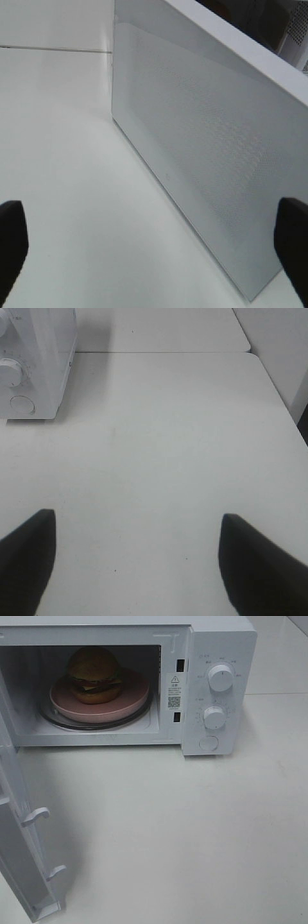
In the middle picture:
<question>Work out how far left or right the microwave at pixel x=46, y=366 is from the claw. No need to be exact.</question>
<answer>left by 13 cm</answer>
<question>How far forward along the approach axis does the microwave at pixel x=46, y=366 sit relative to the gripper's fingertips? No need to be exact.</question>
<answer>about 38 cm</answer>
